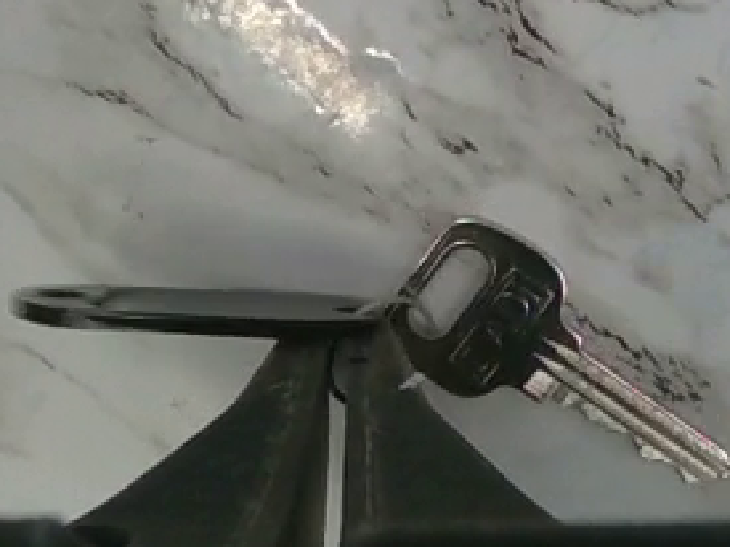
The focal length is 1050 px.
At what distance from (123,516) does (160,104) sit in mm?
80

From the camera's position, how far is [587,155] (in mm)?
138

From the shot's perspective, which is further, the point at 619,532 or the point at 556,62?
the point at 556,62

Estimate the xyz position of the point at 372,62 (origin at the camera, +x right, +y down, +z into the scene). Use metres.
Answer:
(0.001, -0.029, 0.140)

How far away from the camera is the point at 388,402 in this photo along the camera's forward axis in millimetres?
109

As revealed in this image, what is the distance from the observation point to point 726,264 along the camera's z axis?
0.139 metres

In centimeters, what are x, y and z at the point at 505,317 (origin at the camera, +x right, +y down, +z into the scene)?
(2.0, 0.6, 14.7)

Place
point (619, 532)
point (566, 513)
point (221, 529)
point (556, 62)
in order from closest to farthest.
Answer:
point (619, 532)
point (221, 529)
point (556, 62)
point (566, 513)

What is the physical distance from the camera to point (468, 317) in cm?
14.8

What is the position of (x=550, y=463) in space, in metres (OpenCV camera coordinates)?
(0.027, 0.028, 0.155)

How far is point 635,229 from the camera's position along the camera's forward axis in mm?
140

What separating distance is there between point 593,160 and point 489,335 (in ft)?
0.095

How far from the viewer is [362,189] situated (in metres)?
0.147

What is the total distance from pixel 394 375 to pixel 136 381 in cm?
6.2

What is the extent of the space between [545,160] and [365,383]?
4.3cm

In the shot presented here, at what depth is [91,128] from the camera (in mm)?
152

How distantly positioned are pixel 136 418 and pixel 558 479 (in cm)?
6.7

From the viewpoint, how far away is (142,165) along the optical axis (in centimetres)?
15.3

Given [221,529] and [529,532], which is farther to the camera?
[221,529]

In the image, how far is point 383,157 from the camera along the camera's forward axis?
0.144 meters

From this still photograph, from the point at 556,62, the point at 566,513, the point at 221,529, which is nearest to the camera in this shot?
the point at 221,529

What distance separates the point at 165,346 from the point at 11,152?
3.7 cm
